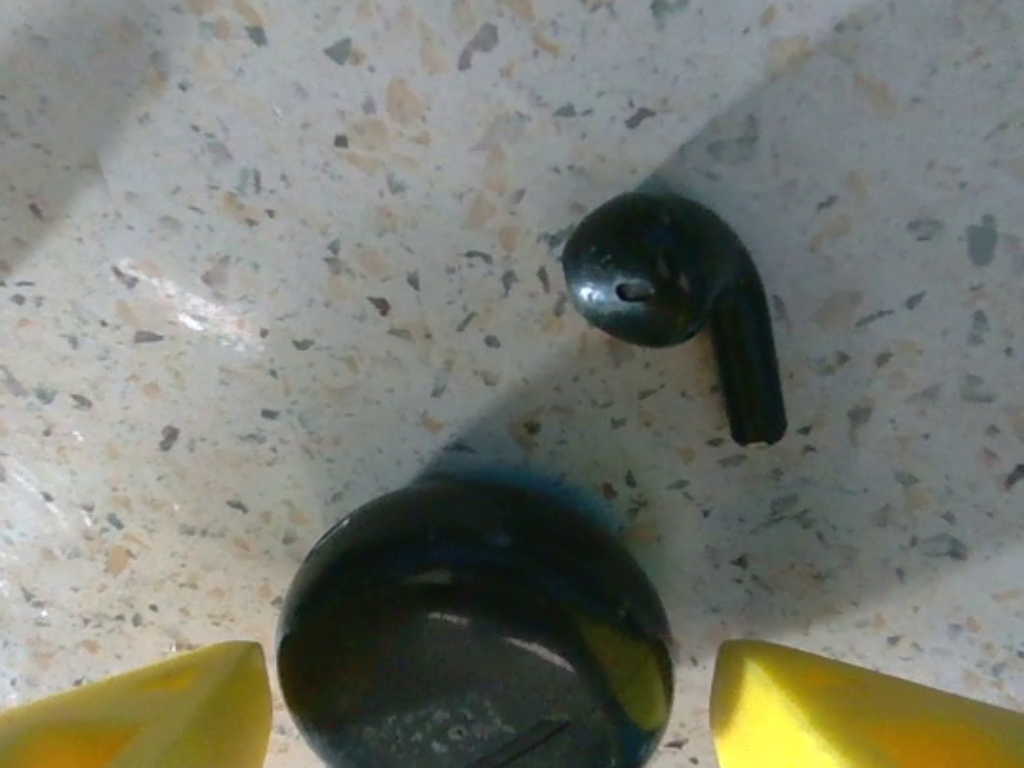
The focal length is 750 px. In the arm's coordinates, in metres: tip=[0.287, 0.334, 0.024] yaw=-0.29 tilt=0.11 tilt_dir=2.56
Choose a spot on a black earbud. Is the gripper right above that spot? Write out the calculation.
Black earbud: at (655, 263)
Spot straight below the gripper: (488, 677)
Error right in the picture ≈ 0.016 m
Error up in the picture ≈ 0.052 m
Picture right, in the arm's axes = (cos(yaw), sin(yaw)) = (cos(-0.29), sin(-0.29)) = (0.958, -0.286)
Picture up, in the arm's axes = (-sin(yaw), cos(yaw)) = (0.286, 0.958)
Move = error right × picture right + error up × picture up = 0.016 × (0.958, -0.286) + 0.052 × (0.286, 0.958) = (0.030, 0.045) m
Target = tip + move = (0.287, 0.334) + (0.030, 0.045) = (0.317, 0.379) m
Length of the move = √(0.030² + 0.045²) = 0.054 m
Lined up (within 0.02 m)? 0.054 ≥ 0.02, so no
